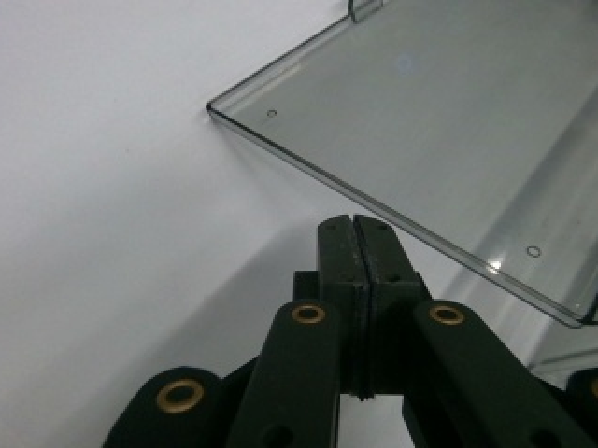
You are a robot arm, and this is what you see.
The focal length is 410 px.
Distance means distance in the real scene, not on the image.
[request] Find the distance between pixel column 62, row 284 and pixel column 86, row 254.
[reply] 0.010 m
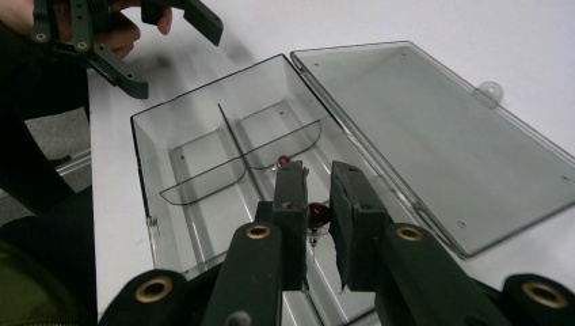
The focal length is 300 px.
[request] Find the distance between pixel column 313, row 269 and pixel column 278, row 27.
Options: 0.268 m | 0.439 m
[reply] 0.268 m
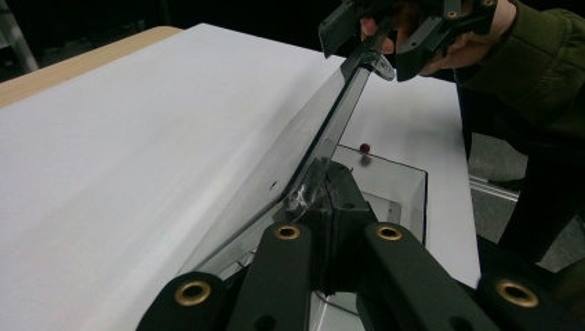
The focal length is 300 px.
[request] Find the distance between pixel column 384, row 123 and pixel column 73, row 146.
Options: 0.350 m | 0.167 m
[reply] 0.350 m
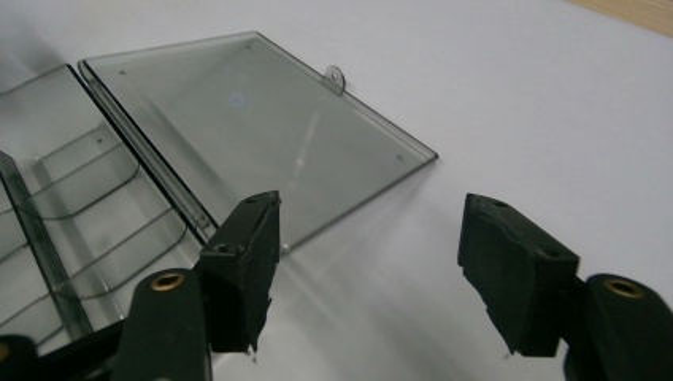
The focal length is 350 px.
[request] Find the distance between pixel column 207, row 89 and pixel column 289, row 57.
Options: 0.065 m | 0.116 m | 0.037 m | 0.207 m
[reply] 0.065 m
